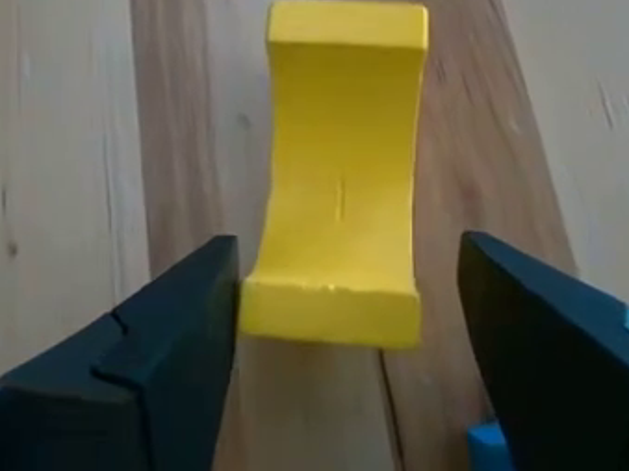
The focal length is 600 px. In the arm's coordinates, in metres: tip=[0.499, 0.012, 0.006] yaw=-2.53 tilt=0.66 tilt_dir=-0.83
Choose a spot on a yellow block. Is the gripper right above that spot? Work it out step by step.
Yellow block: pixel (329, 292)
Where the gripper would land: (359, 258)
Offset right in the picture ≈ -0.005 m
Offset up in the picture ≈ -0.007 m
Picture right, in the arm's axes = (cos(yaw), sin(yaw)) = (cos(-2.53), sin(-2.53)) = (-0.819, -0.574)
Picture up, in the arm's axes = (-sin(yaw), cos(yaw)) = (0.574, -0.819)
Move = offset right × picture right + offset up × picture up = -0.005 × (-0.819, -0.574) + (-0.007) × (0.574, -0.819) = (0.000, 0.009) m
New position = tip + move = (0.499, 0.012) + (0.000, 0.009) = (0.499, 0.021) m
Length of the move = √(0.000² + 0.009²) = 0.009 m
Lined up (within 0.02 m)? 0.009 < 0.02, so yes
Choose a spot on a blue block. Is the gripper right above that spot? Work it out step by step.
Blue block: pixel (485, 451)
Where the gripper would land: (359, 258)
Offset right in the picture ≈ 0.022 m
Offset up in the picture ≈ -0.034 m
Picture right, in the arm's axes = (cos(yaw), sin(yaw)) = (cos(-2.53), sin(-2.53)) = (-0.819, -0.574)
Picture up, in the arm's axes = (-sin(yaw), cos(yaw)) = (0.574, -0.819)
Move = offset right × picture right + offset up × picture up = 0.022 × (-0.819, -0.574) + (-0.034) × (0.574, -0.819) = (-0.038, 0.015) m
New position = tip + move = (0.499, 0.012) + (-0.038, 0.015) = (0.461, 0.027) m
Length of the move = √((-0.038)² + 0.015²) = 0.041 m
Lined up (within 0.02 m)? 0.041 ≥ 0.02, so no
